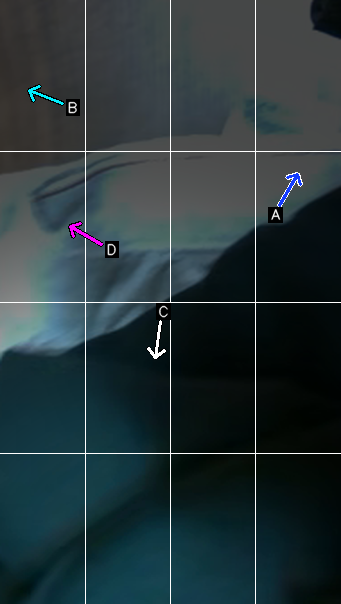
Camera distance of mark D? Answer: 7.4 in
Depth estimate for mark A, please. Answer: 7.3 in
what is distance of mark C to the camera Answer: 6.8 in
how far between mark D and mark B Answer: 4.8 in
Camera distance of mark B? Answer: 10.8 in
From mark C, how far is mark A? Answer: 2.8 in
